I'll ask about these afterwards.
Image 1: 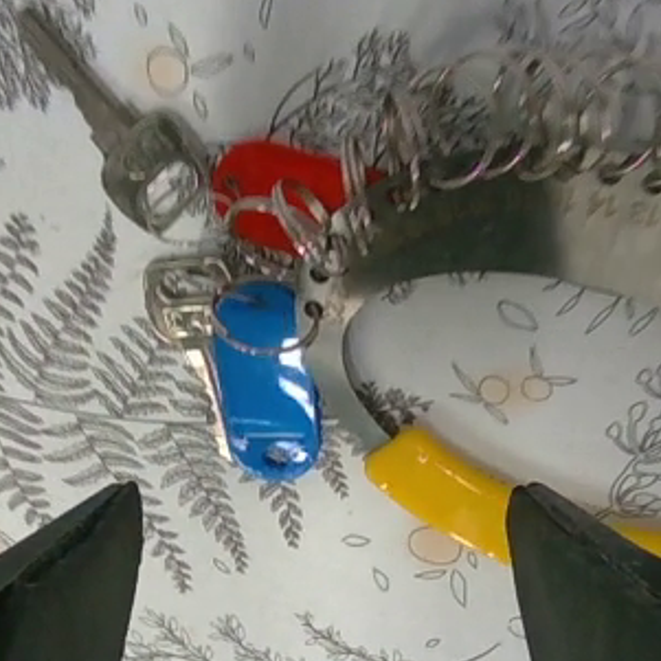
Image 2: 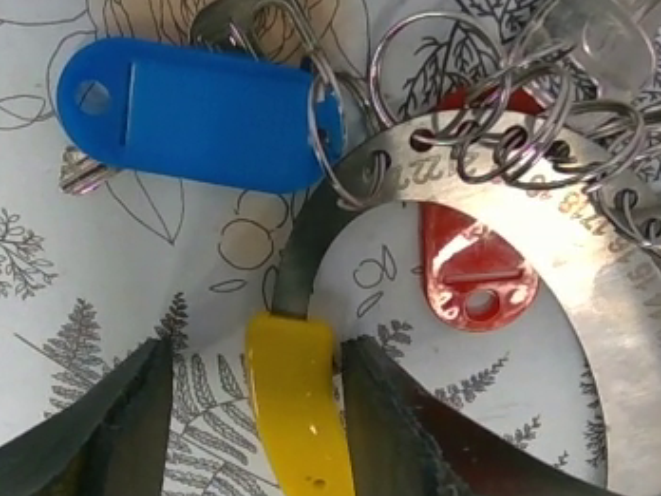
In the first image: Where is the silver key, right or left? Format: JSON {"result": "left"}
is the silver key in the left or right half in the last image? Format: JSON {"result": "right"}
